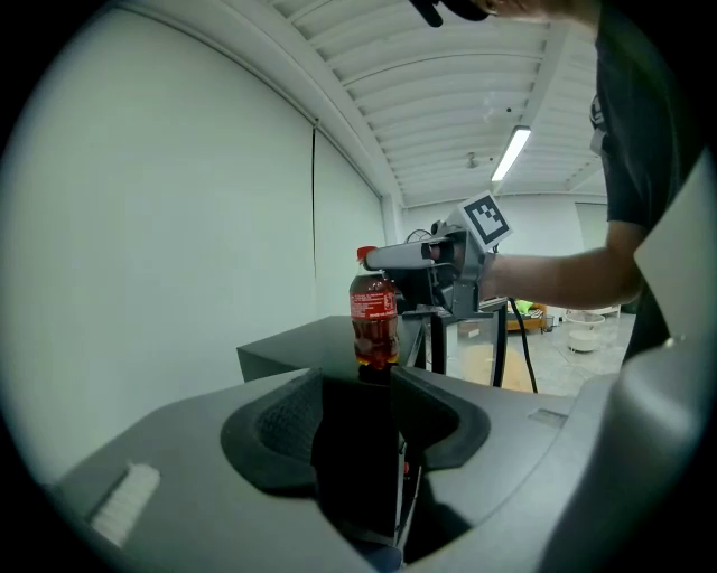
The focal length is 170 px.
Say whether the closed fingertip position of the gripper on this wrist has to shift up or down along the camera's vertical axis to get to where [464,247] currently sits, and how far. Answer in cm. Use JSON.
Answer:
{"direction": "up", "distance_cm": 9.5}

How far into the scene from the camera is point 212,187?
0.501m

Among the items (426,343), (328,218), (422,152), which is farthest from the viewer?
(422,152)

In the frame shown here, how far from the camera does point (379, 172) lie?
81.58 inches

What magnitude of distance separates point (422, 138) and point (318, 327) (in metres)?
2.521

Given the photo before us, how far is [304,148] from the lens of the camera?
40.01 inches

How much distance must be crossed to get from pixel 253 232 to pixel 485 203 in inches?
33.53

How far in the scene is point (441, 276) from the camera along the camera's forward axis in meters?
0.202

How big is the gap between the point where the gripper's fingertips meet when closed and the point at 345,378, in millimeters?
105

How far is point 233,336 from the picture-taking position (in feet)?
1.927

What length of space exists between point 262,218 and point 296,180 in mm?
413

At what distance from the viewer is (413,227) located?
329.1 centimetres

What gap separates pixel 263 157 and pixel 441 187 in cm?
323.0

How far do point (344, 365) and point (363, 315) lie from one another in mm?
86

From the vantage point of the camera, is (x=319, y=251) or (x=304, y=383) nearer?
(x=304, y=383)

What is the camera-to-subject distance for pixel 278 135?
792 mm

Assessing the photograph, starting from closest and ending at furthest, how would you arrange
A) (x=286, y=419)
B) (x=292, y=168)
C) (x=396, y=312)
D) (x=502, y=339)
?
(x=286, y=419), (x=396, y=312), (x=502, y=339), (x=292, y=168)

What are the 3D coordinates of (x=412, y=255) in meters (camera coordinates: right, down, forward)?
(0.062, -0.033, 0.184)

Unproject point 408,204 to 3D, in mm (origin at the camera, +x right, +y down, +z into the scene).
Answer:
(1035, -1675, 3228)

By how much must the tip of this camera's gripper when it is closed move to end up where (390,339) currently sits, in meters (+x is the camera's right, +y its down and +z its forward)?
(0.034, 0.017, 0.100)

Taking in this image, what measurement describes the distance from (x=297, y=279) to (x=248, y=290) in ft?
1.062

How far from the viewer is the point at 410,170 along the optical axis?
7.836ft

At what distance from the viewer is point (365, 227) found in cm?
201.8

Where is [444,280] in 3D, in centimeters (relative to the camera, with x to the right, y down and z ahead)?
(10.9, -0.6, 20.2)

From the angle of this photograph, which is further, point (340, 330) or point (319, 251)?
point (319, 251)

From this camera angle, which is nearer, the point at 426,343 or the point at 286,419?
the point at 286,419

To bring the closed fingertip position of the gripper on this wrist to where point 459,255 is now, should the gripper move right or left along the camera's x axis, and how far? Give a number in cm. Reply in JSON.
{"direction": "right", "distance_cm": 11.0}
